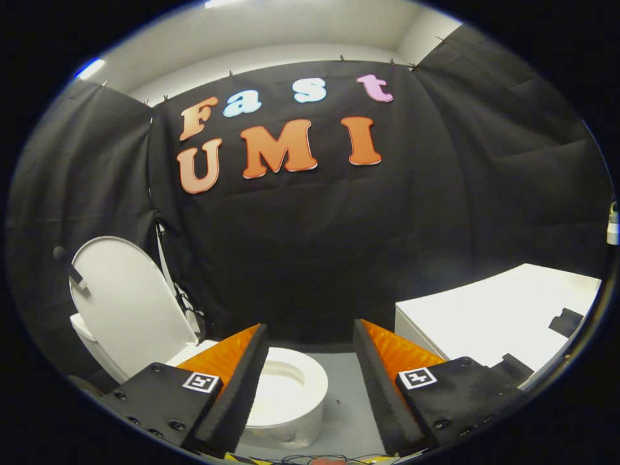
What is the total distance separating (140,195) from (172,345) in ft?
3.528

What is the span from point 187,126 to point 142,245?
0.941 meters

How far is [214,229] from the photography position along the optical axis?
1090 mm

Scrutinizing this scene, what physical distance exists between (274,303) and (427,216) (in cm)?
99.3

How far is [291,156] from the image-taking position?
990 mm

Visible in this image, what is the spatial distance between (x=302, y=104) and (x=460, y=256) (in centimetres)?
130.9

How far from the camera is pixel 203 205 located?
108.4 cm

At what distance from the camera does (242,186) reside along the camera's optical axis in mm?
1043

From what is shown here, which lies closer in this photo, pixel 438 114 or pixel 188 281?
pixel 438 114

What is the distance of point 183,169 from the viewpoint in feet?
3.527

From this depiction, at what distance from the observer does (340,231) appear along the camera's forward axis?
1.007 metres

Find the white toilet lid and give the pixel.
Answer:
(128, 304)

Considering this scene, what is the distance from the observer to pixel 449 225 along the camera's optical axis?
0.931m

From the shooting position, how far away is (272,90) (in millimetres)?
959

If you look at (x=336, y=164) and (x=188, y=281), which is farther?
(x=188, y=281)

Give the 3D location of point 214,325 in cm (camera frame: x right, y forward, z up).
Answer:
(-69.7, 124.7, -77.2)

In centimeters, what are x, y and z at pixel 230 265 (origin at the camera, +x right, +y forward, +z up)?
(-45.3, 110.9, -21.1)
